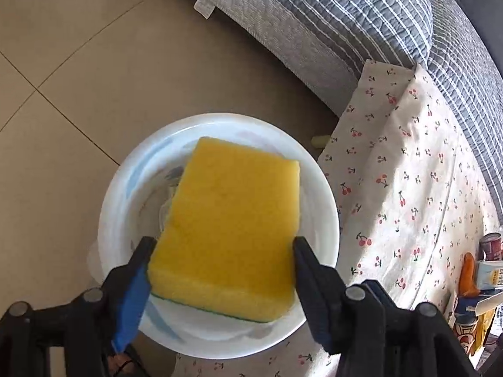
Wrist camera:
Along the image's vertical axis, the yellow sponge is displaced from the cherry-print cloth at column 399, row 165 in this direction: down.
Measured against the cherry-print cloth at column 399, row 165, the yellow sponge falls to the left in the image.
In distance from the camera, the yellow sponge compared with the cherry-print cloth at column 399, row 165 is closer.
